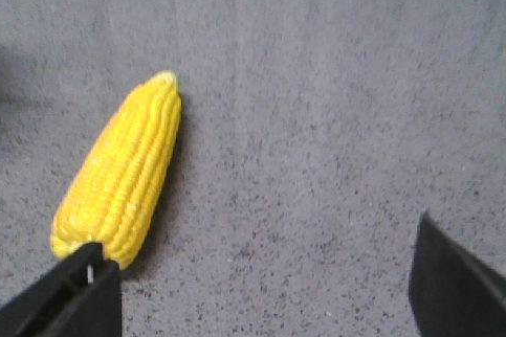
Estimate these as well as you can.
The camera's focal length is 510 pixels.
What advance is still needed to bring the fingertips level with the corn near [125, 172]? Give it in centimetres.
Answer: 17.8cm
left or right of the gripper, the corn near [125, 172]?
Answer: left
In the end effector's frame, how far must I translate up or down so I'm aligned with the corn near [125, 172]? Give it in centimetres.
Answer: down 5.7cm
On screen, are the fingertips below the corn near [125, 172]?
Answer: yes
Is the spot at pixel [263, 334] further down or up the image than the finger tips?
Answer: down
